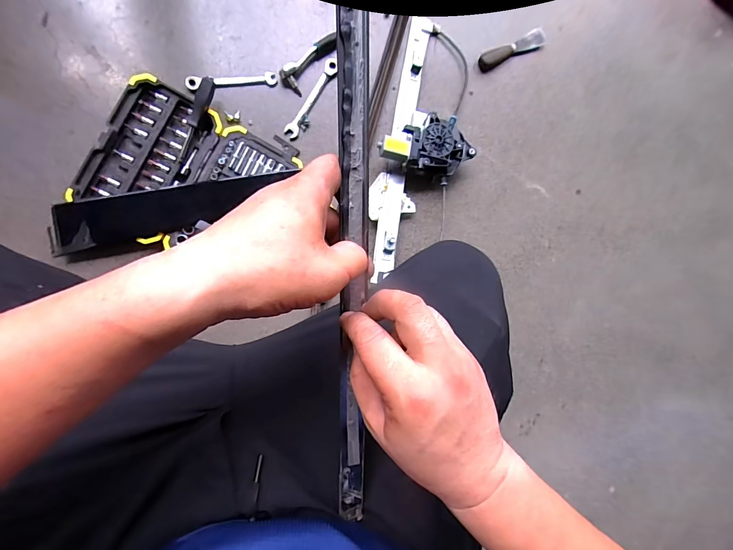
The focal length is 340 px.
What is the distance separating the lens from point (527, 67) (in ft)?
2.42

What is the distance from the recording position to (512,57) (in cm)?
73.3

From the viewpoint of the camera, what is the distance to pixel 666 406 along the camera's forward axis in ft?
2.73

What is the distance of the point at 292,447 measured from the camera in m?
0.34

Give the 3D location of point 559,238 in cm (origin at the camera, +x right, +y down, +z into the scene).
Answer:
(43.7, -8.3, 77.6)

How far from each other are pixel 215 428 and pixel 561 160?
0.83 m

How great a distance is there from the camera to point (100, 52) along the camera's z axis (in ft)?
1.92

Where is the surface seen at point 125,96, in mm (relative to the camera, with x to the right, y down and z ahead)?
(-404, -299, 576)

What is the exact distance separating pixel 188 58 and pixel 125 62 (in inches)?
4.09

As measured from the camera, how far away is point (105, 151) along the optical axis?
1.881 ft

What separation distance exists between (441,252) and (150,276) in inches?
14.16

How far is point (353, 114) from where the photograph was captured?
244 millimetres

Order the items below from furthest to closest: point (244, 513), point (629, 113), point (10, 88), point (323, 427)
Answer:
point (629, 113)
point (10, 88)
point (323, 427)
point (244, 513)

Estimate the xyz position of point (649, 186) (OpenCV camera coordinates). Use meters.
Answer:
(0.669, -0.209, 0.813)

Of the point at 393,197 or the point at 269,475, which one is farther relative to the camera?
the point at 393,197

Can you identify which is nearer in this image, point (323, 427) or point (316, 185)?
point (316, 185)

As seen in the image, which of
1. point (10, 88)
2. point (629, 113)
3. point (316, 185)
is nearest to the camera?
point (316, 185)

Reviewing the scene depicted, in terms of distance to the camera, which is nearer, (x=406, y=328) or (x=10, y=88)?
(x=406, y=328)

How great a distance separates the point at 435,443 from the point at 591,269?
763 millimetres

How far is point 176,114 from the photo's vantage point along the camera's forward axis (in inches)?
23.57

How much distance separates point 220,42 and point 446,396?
0.72m

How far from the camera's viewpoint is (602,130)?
2.587 feet

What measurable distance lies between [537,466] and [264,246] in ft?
2.84
